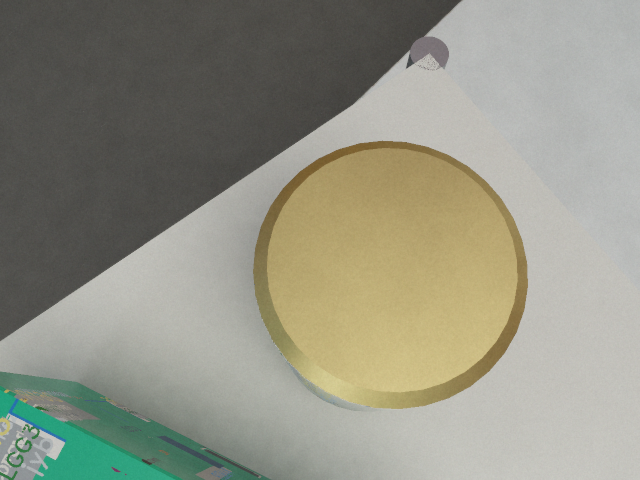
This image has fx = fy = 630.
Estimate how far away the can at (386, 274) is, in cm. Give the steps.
True size ≈ 7.3 cm
Endpoints: (255, 291), (525, 258)
Size in pixels = √((525 - 255)² + (291 - 258)²) = 272 px
Depth = focal length × true size / size in pixels = 630 × 7.3 / 272 = 16.9 cm
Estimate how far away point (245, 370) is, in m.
0.266
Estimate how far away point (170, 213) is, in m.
1.479
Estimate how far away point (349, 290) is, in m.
0.164
